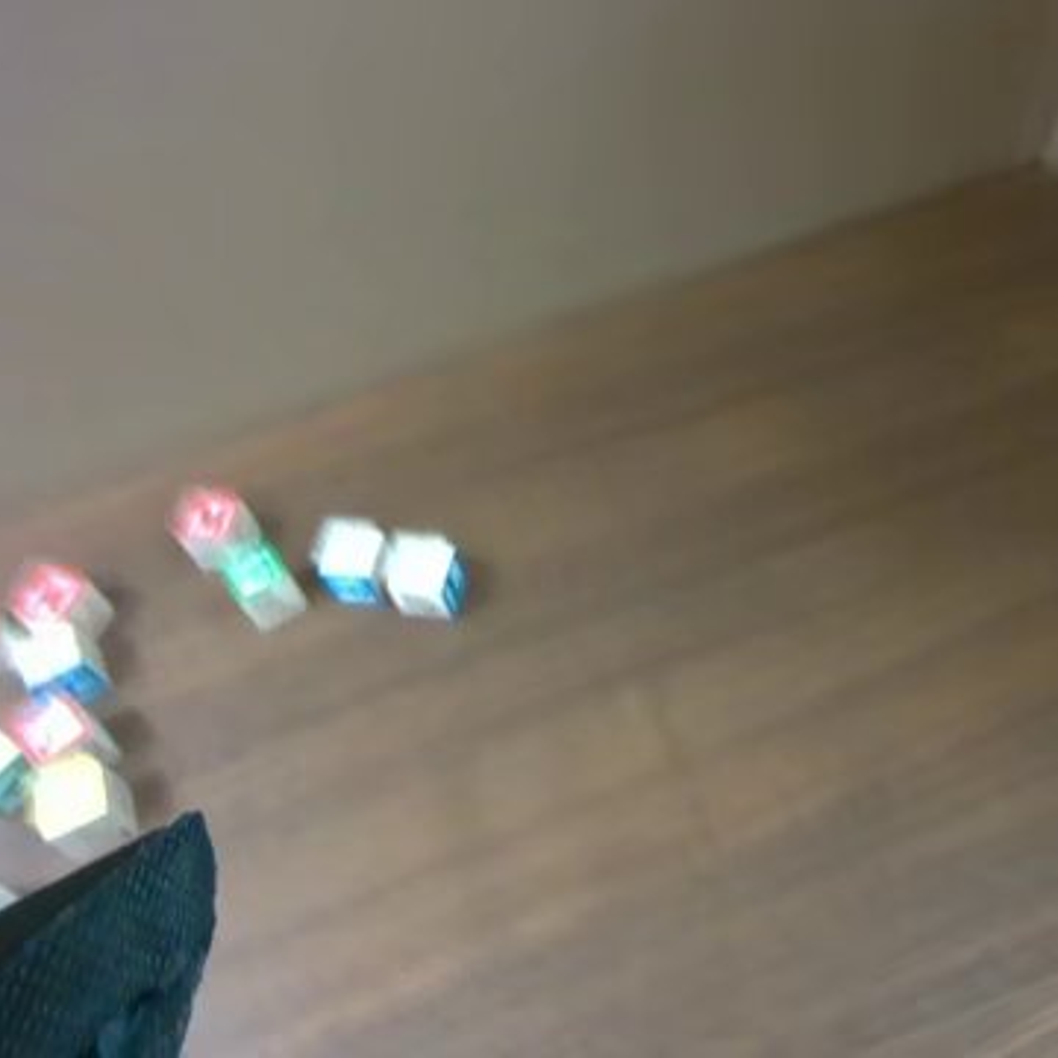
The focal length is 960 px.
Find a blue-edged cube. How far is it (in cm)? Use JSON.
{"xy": [351, 542], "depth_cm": 53.5}
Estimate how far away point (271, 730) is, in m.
0.497
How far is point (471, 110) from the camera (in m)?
0.539
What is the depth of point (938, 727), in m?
0.476
